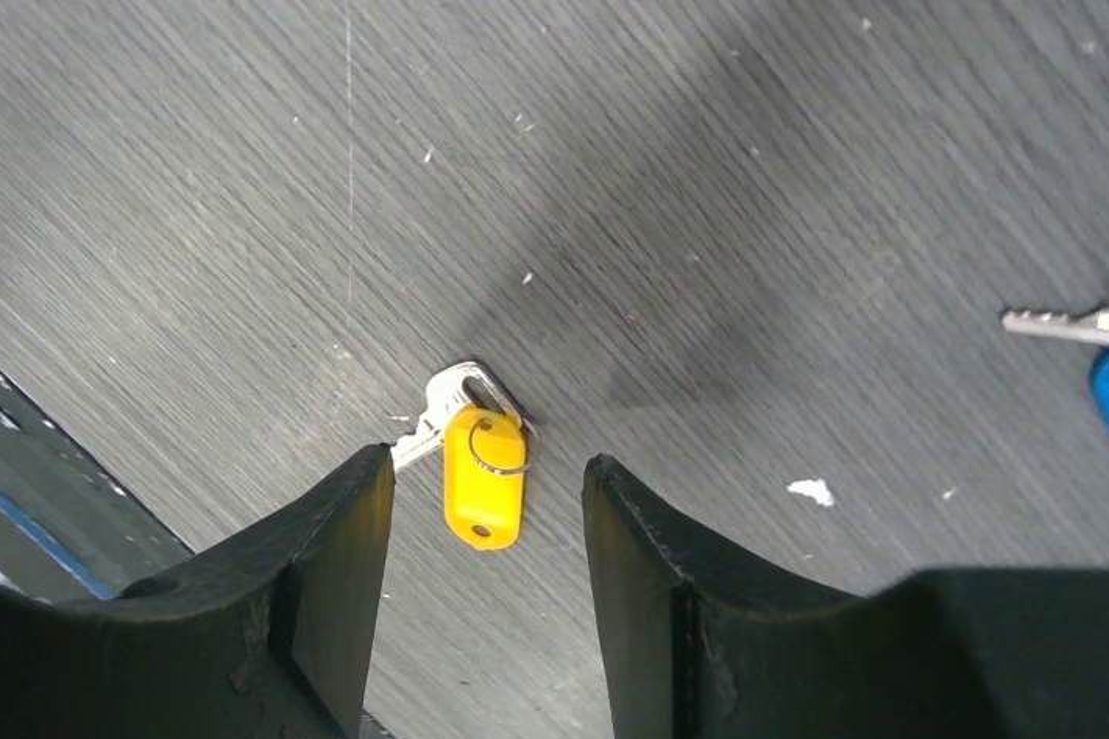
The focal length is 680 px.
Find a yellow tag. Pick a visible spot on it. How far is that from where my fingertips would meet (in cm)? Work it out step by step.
Where the fingertips would meet: at (485, 464), depth ≈ 14.9 cm
Yellow tag: at (481, 435), depth ≈ 16.9 cm
Forward = object depth − fingertip depth = 16.9 − 14.9 = 2.0 cm
Right of the fingertips ≈ -0.1 cm
Down from the fingertips ≈ -0.5 cm
Straight-line distance = √(forward² + right² + down²) = √(2.0² + (-0.1)² + (-0.5)²) = 2.1 cm
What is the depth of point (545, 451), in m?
0.176
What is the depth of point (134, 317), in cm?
19.8
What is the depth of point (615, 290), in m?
0.149
